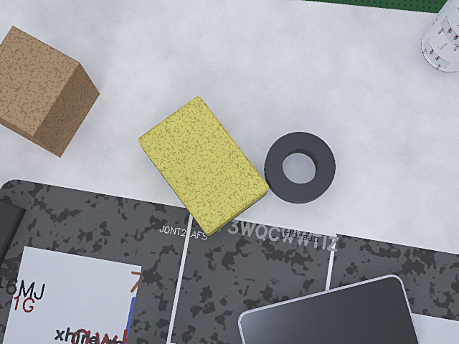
Question: Does the gap between the lens and the box near (42, 92) exceed 27 cm?
Answer: Yes

Question: Calculate the distance from the spot at (266, 79) to the box near (42, 92). Measure in centimeters. Tell me briefly.
Answer: The straight-line distance between the spot at (266, 79) and the box near (42, 92) is 21.0 cm.

Question: how far between the spot at (452, 55) and the sponge near (204, 165)
Measure in centimeters. Tell me briefly.
Answer: Taking depth into account, the spot at (452, 55) and the sponge near (204, 165) are 24.1 cm apart.

Question: Tell me the distance from the viewpoint to the sponge near (204, 165). Measure in centimeters. Tell me briefly.
Answer: The camera is separated from the sponge near (204, 165) by 58.3 cm.

Question: Depth reading at the spot at (8, 113), in centimeters? Tell me briefly.
Answer: In this image, the depth of the spot at (8, 113) is roughly 53.6 cm.

